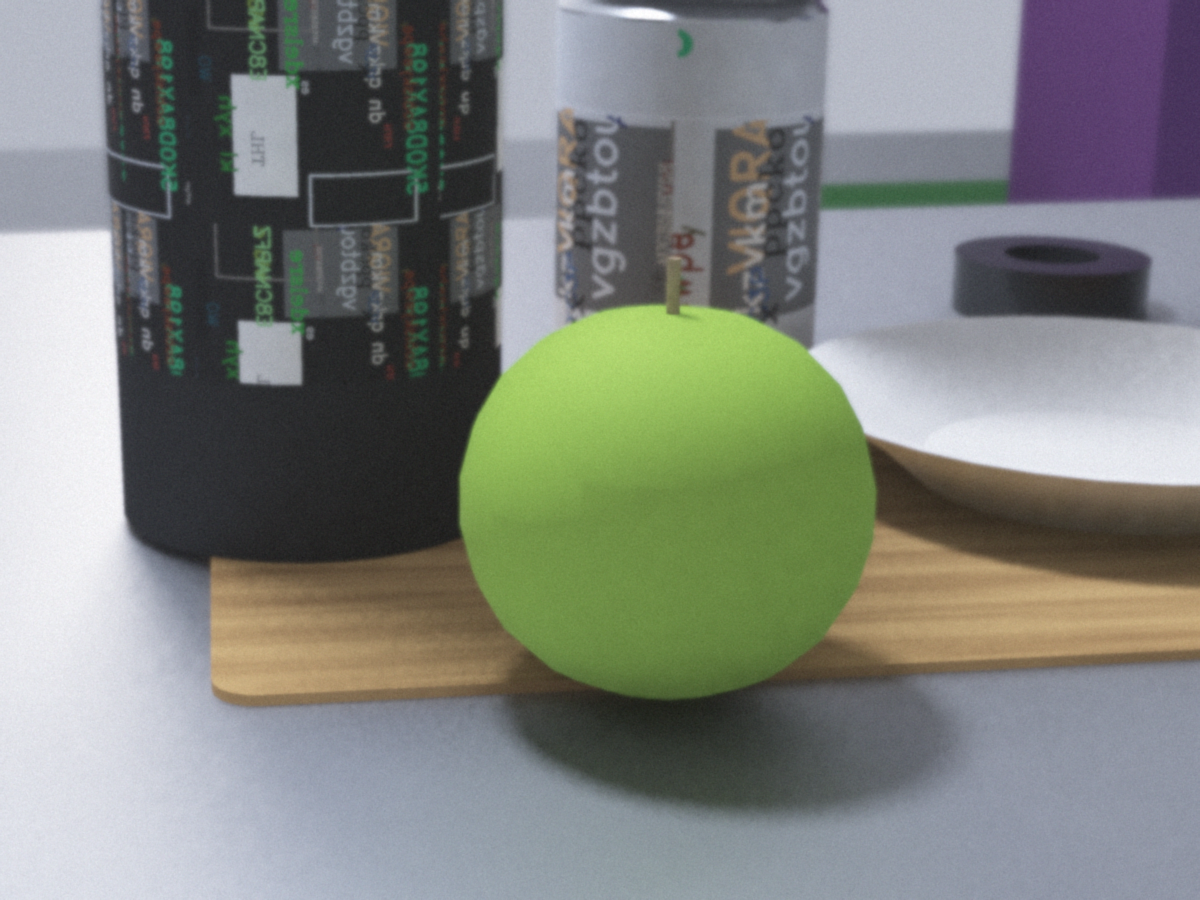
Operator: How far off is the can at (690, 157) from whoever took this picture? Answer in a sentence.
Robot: From the lens, the can at (690, 157) is about 0.562 meters away.
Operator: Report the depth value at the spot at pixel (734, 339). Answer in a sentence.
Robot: The spot at pixel (734, 339) lies at roughly 0.380 meters from the camera.
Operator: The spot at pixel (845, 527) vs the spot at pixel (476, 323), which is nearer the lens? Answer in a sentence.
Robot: The nearer to the camera, of the spot at pixel (845, 527) and the spot at pixel (476, 323), is the spot at pixel (845, 527).
